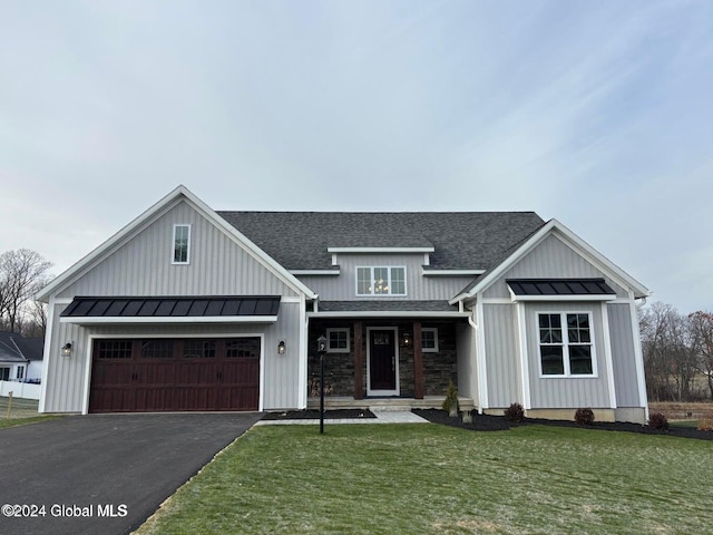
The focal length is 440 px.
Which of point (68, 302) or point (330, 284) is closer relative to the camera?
point (68, 302)

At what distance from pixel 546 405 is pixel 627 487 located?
7029 millimetres

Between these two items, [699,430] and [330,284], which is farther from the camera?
[330,284]

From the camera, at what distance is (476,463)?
693cm

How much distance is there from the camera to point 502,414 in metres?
12.7

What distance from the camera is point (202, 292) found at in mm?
13531

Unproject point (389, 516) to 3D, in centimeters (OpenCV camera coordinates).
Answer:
(32, 246, 431)

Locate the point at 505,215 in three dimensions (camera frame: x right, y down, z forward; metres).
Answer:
(6.70, -2.33, 19.62)

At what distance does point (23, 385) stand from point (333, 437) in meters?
25.8

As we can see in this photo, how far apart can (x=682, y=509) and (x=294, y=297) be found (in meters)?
10.6

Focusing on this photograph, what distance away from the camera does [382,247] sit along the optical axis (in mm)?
16266

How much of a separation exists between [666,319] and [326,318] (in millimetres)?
38036

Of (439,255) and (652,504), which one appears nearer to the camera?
(652,504)

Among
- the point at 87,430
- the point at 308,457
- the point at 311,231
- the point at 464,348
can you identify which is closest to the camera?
the point at 308,457

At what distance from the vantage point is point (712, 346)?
33281mm

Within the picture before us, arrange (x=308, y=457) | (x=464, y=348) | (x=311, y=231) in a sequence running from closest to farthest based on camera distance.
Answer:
(x=308, y=457), (x=464, y=348), (x=311, y=231)

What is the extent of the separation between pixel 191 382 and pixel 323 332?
183 inches

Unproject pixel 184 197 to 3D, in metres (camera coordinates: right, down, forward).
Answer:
(-5.49, -2.22, 13.90)

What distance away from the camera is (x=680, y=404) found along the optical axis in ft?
95.8

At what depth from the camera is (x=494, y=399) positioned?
500 inches

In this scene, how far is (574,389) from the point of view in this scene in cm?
1256

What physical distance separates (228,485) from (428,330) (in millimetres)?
11176

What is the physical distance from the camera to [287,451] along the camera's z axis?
754 centimetres
